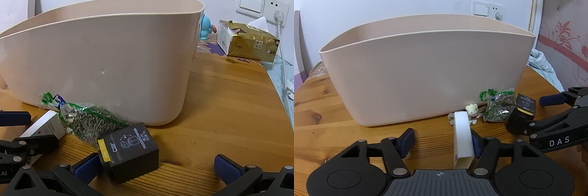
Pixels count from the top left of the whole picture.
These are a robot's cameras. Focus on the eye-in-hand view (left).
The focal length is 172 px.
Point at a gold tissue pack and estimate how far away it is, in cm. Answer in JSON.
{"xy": [247, 46], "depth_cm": 32.1}
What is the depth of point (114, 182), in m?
0.138
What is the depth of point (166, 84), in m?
0.137
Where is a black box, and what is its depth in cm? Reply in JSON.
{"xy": [130, 149], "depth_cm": 12.7}
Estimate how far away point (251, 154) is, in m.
0.162
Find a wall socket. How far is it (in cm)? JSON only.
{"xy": [275, 10], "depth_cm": 36.0}
